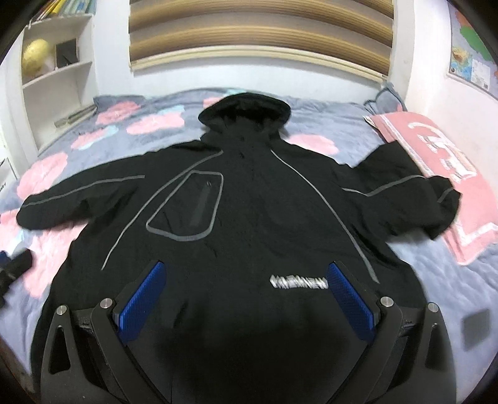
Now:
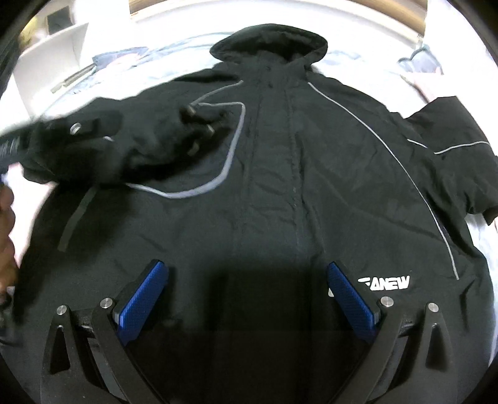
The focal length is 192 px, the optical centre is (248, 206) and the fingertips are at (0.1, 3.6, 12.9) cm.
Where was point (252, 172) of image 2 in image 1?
[227, 227]
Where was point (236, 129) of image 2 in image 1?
[217, 195]
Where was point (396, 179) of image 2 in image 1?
[327, 220]
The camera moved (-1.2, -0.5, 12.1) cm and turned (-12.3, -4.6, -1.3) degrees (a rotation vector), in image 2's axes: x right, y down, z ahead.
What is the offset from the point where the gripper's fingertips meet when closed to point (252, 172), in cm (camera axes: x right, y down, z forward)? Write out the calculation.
Match in image 1: (227, 227)
Lens distortion: too large to triangulate
Depth by eye ~ 15.8 cm
Right of the camera = (x - centre x) * depth / focal length = (252 - 248) * 15.8 / 192 = 0.3 cm
Down from the camera = (y - centre y) * depth / focal length = (172 - 206) * 15.8 / 192 = -2.8 cm
From the fingertips = (right, down, depth) - fingertips = (0.3, -2.8, 15.8) - (0.1, 3.6, 12.9) = (0.2, -6.4, 2.9) cm
Would closing now pinch that exact spot? no
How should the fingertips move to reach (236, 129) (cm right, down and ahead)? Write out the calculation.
Match in image 1: (217, 195)
Lens distortion: too large to triangulate
Depth by eye ~ 19.7 cm
Right of the camera ~ -1.4 cm
Down from the camera ~ -8.4 cm
From the fingertips = (right, down, depth) - fingertips = (-1.4, -8.4, 19.7) - (0.1, 3.6, 12.9) = (-1.5, -12.0, 6.8) cm
Would closing now pinch that exact spot? no
